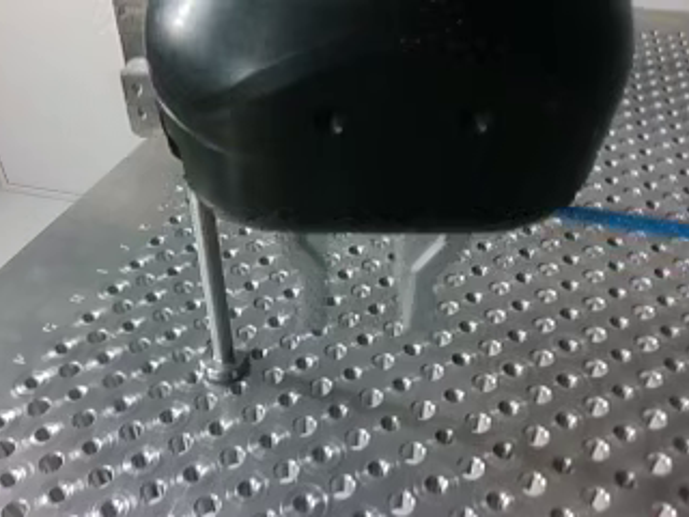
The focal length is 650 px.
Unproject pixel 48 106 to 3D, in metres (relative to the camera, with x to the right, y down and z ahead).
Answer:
(-0.683, -0.350, 1.493)

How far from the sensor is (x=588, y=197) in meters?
0.362

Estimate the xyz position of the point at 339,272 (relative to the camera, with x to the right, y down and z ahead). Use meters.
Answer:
(-0.003, 0.007, 0.311)

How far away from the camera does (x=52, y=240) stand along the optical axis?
330mm

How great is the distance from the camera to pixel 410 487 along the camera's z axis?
0.219 metres

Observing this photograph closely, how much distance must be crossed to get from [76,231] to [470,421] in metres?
0.222

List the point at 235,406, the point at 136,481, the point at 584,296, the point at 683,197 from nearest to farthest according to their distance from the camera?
1. the point at 136,481
2. the point at 235,406
3. the point at 584,296
4. the point at 683,197

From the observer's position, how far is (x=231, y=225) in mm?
340

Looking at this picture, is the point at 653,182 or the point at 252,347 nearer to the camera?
the point at 252,347

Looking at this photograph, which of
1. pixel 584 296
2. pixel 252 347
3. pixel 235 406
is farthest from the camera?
pixel 584 296

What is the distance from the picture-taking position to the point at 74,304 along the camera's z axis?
0.954 feet

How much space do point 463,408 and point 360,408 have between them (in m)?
0.038

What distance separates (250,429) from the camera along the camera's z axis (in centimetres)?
23.7

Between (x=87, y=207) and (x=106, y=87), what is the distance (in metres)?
1.179

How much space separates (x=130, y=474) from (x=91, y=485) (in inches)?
0.51

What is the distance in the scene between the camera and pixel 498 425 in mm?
240

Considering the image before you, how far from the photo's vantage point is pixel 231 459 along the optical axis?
22.8cm

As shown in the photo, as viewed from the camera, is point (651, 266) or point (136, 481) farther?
point (651, 266)

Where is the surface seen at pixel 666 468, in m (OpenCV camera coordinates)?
(0.109, 0.071, 0.226)

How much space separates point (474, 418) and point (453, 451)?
0.018 metres

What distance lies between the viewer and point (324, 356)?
0.874ft

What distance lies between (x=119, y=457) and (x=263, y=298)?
0.097 meters

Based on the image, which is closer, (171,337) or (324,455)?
(324,455)
